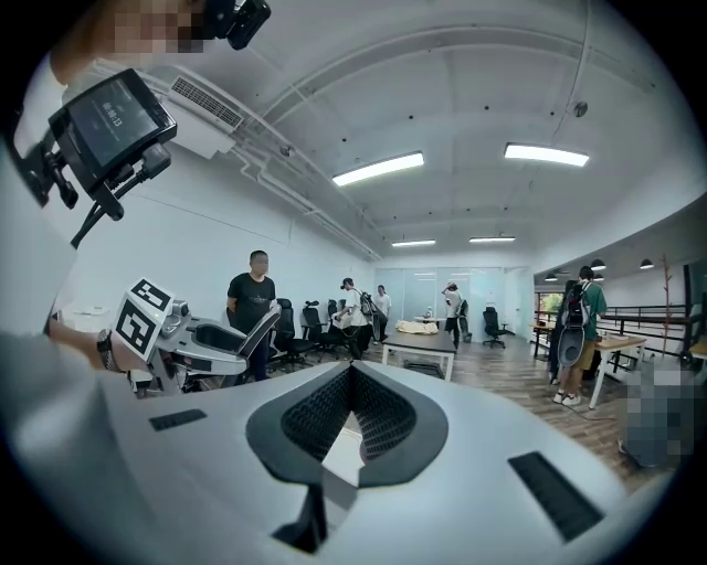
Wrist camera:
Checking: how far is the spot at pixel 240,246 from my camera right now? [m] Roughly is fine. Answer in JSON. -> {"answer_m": 2.3}
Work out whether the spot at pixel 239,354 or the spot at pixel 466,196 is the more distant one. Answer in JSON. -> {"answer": "spot at pixel 466,196"}
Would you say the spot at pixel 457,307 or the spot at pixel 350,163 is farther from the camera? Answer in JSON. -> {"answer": "spot at pixel 457,307"}
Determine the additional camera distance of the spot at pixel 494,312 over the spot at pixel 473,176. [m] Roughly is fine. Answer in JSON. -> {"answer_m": 1.5}
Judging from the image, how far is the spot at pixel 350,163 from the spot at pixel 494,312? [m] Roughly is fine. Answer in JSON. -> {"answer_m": 5.4}
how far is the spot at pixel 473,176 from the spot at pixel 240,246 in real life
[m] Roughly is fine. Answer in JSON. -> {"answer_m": 4.5}
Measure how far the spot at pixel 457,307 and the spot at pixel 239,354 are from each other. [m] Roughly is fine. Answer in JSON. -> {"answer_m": 4.3}
